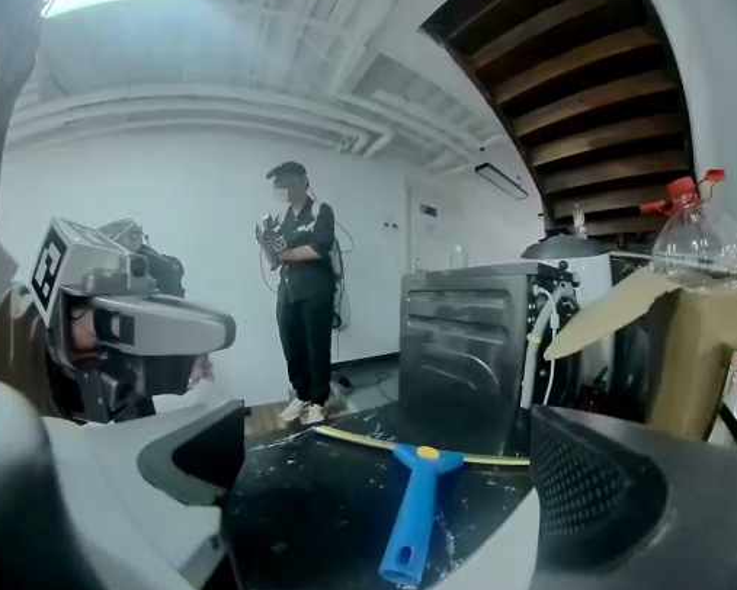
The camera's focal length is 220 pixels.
Depth reading at pixel 387,390, in m?
1.72 m
Which is nearer to us in this shot, pixel 375,464 or pixel 362,198?
pixel 375,464
What's the distance to the person at 295,294 from the camera position, in m?
1.29 m
Is it the metal appliance or pixel 446,175 that's closer to the camera?
the metal appliance
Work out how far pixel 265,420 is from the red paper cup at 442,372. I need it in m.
no red paper cup visible
